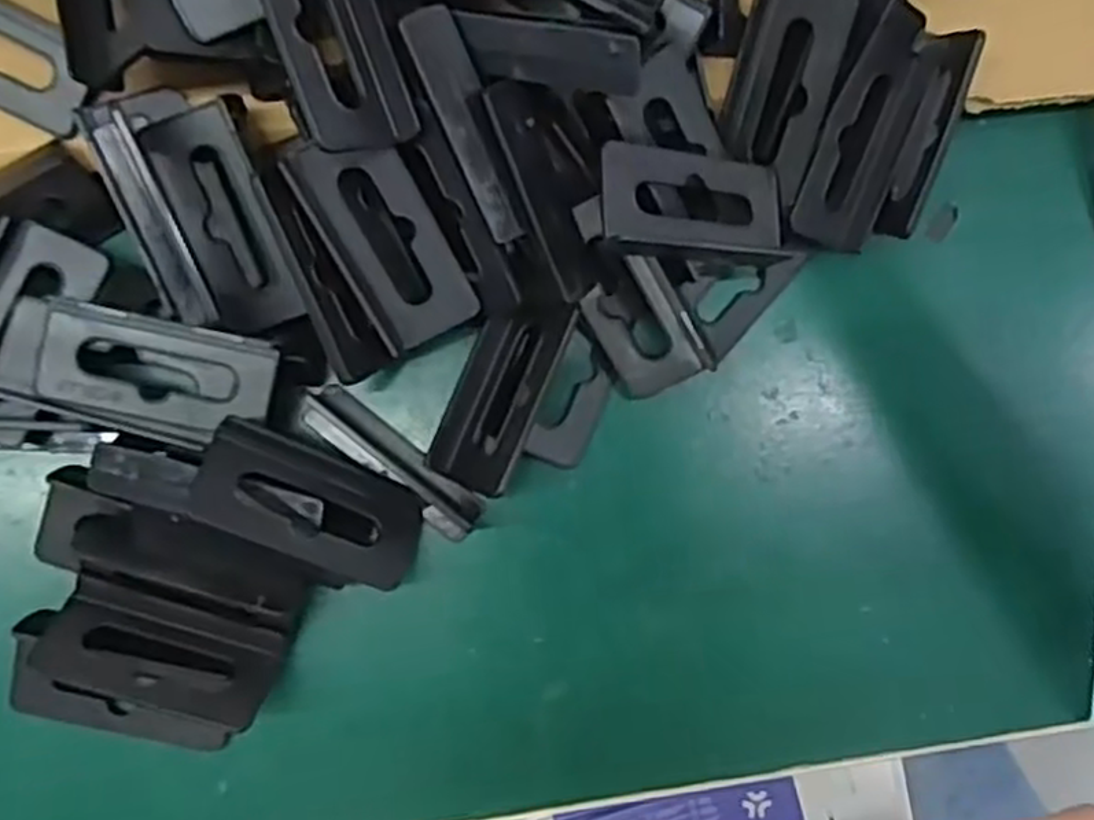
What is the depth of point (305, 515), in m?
0.204
